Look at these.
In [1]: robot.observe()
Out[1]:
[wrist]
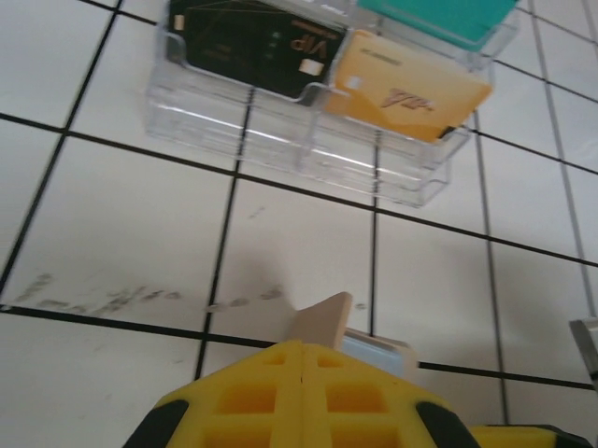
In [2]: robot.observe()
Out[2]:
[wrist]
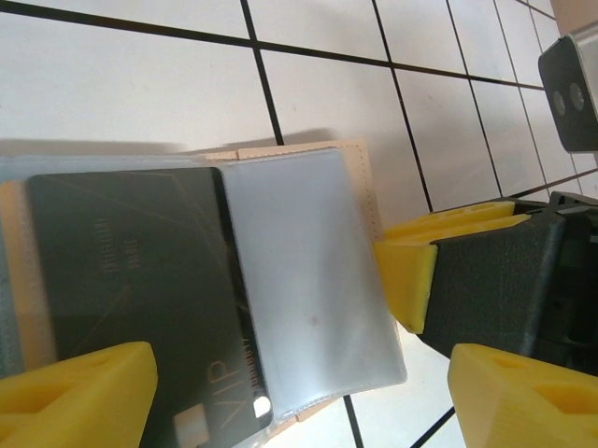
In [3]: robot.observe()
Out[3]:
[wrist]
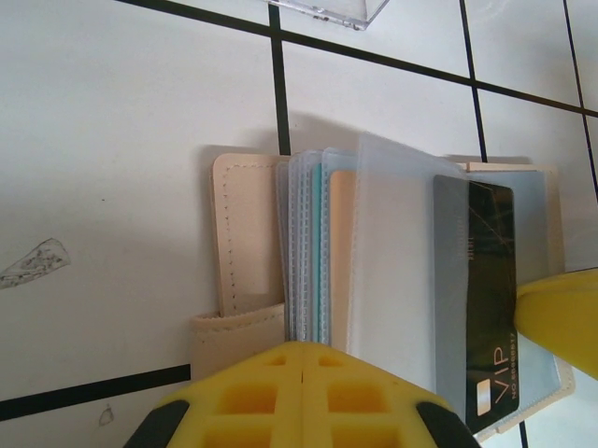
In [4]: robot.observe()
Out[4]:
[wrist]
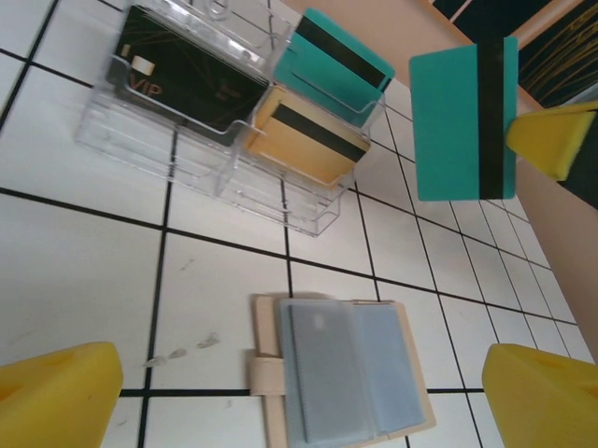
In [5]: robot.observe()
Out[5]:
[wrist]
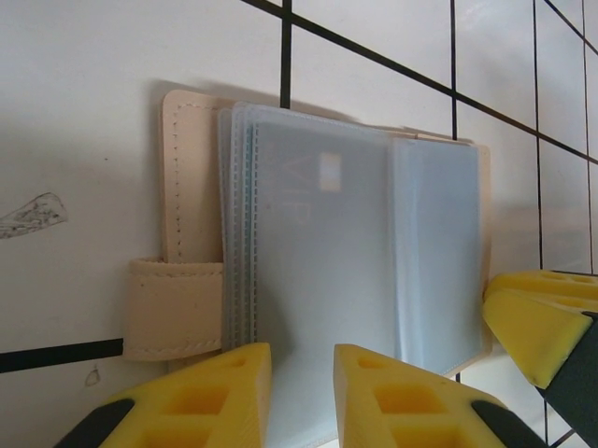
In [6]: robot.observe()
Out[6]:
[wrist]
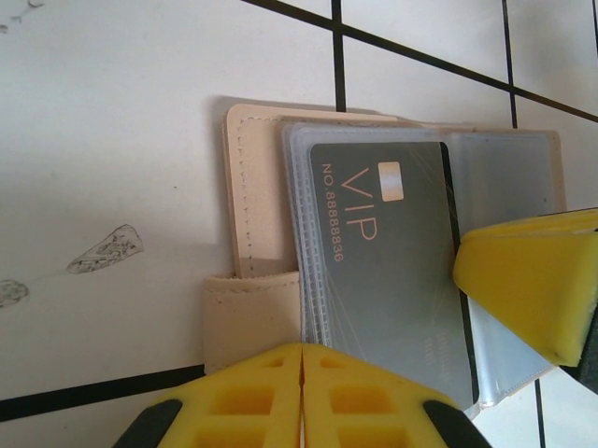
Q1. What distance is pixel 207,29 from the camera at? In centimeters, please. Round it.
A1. 10 cm

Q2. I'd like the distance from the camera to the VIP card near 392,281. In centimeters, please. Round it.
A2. 10 cm

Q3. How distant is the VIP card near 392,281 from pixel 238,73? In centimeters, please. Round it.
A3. 7 cm

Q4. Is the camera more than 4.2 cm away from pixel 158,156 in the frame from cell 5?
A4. yes

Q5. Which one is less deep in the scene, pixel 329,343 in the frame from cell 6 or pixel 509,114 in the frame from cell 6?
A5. pixel 329,343 in the frame from cell 6

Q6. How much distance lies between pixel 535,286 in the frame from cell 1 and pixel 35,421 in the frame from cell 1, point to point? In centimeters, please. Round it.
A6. 33 cm

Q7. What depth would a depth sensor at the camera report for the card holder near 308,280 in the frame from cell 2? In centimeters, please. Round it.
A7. 14 cm

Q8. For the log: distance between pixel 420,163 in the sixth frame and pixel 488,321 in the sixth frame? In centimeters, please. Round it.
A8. 6 cm

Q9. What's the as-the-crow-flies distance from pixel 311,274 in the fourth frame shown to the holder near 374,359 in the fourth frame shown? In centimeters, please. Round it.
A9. 8 cm

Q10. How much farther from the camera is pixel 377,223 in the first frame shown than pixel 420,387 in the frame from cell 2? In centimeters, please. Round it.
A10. 7 cm

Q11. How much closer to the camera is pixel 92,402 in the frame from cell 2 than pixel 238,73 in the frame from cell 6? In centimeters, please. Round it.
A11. 3 cm

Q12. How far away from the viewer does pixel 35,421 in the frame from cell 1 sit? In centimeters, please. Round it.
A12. 16 cm

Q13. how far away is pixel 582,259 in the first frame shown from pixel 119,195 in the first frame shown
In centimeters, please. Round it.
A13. 36 cm

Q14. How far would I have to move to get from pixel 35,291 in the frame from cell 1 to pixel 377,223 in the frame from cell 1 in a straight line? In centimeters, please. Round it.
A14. 20 cm

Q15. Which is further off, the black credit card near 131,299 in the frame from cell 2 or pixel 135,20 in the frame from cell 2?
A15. pixel 135,20 in the frame from cell 2

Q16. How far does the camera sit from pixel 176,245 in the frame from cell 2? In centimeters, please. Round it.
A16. 11 cm

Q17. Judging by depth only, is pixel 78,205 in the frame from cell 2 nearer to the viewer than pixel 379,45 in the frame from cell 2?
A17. yes

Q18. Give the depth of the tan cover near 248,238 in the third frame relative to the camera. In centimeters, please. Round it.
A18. 10 cm

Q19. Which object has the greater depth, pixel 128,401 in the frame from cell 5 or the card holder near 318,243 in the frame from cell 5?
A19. the card holder near 318,243 in the frame from cell 5

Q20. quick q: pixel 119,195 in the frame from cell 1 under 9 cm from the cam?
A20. no

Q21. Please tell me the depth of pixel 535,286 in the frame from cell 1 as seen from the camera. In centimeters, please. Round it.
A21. 29 cm

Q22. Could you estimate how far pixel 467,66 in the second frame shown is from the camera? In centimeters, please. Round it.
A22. 29 cm

